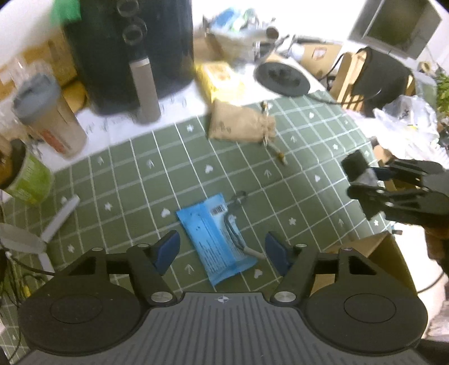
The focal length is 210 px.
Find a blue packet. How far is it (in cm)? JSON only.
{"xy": [203, 219], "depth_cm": 32.4}
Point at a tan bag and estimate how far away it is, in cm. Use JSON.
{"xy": [231, 122], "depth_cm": 38.6}
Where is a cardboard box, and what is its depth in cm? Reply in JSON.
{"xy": [384, 248], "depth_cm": 19.1}
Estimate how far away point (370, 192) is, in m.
0.202
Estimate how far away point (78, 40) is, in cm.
21.0
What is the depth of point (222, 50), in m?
0.435
